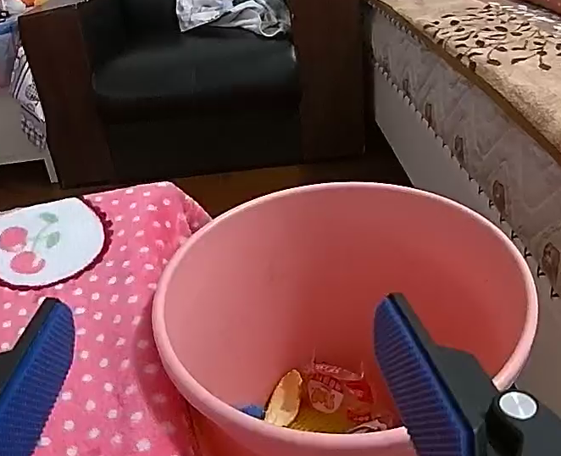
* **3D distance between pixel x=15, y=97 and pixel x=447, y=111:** 1.120 m
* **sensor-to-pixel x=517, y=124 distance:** 0.627 m
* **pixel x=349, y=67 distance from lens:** 1.309 m
